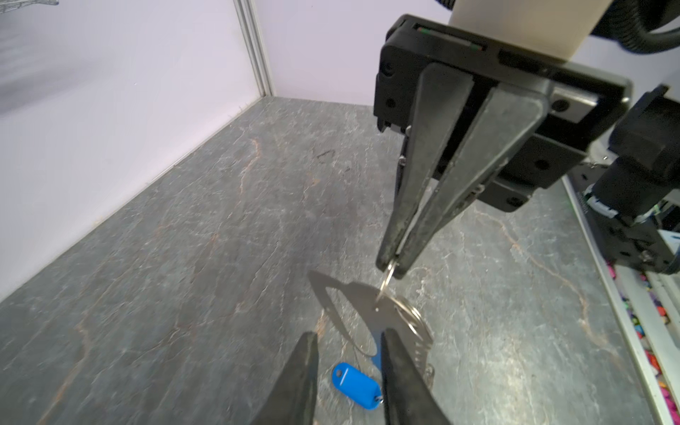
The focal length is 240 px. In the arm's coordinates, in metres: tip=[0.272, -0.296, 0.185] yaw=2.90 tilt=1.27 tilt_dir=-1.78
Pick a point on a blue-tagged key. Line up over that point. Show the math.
Blue-tagged key: at (355, 385)
Spot straight below the gripper: (362, 417)
Error right in the picture ≈ -0.005 m
Error up in the picture ≈ 0.023 m
Picture right, in the arm's axes = (cos(yaw), sin(yaw)) = (cos(2.90), sin(2.90)) = (-0.971, 0.239)
Picture up, in the arm's axes = (-sin(yaw), cos(yaw)) = (-0.239, -0.971)
Move = error right · picture right + error up · picture up = -0.005 · (-0.971, 0.239) + 0.023 · (-0.239, -0.971) = (-0.001, -0.024) m
Goal = tip + move = (0.272, -0.296) + (-0.001, -0.024) = (0.271, -0.320) m
Distance to move = √((-0.001)² + (-0.024)²) = 0.024 m
Lined up before moving (within 0.02 m)? 0.024 ≥ 0.02, so no
